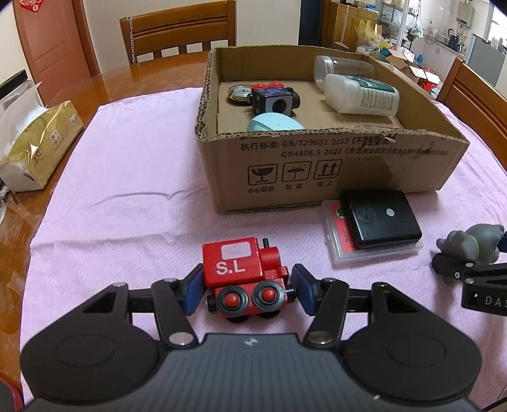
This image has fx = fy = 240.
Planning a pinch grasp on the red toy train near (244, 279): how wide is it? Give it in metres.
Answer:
0.049 metres
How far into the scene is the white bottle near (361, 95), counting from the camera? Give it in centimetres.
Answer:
22.2 centimetres
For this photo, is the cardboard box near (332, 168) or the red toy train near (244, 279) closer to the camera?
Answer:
the red toy train
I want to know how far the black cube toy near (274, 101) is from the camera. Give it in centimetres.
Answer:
21.8 centimetres
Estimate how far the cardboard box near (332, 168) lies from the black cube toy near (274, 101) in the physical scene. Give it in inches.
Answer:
4.1 inches
